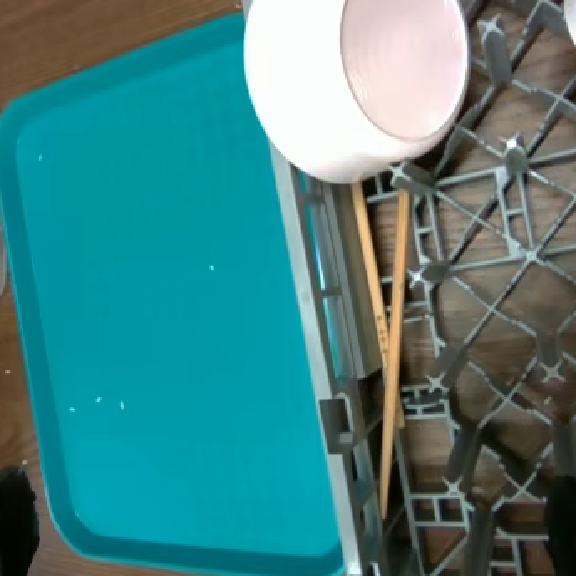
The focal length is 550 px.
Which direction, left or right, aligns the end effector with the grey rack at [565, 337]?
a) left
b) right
b)
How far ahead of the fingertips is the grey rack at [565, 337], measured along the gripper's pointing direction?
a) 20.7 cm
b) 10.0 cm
a)
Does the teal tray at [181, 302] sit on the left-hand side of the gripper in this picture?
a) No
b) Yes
b)
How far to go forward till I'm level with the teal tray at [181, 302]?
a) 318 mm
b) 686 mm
a)
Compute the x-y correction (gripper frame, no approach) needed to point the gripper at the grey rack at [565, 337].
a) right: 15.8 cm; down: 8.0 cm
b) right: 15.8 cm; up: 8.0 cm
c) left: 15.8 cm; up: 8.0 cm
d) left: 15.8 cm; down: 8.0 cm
a)
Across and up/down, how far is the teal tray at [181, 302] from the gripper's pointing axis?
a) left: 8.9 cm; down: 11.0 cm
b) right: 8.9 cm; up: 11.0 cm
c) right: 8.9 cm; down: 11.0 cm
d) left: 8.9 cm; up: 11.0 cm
a)
